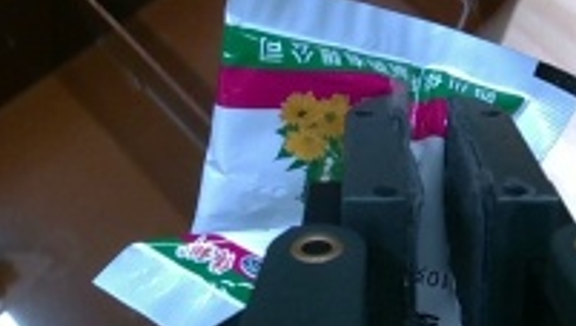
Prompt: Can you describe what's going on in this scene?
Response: A dark two-jawed gripper is positioned over a shiny white packet with green and magenta bands, Chinese characters and a picture of flowers. The packet appears upside down, and a dark brown surface shows behind it on the left.

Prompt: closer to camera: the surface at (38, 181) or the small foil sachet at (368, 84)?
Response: small foil sachet at (368, 84)

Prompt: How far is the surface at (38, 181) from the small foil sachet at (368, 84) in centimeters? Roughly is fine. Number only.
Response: 17

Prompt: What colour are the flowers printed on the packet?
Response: Yellow-orange

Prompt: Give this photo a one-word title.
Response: Packet

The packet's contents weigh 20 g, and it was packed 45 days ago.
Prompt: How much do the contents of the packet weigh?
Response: 20 g

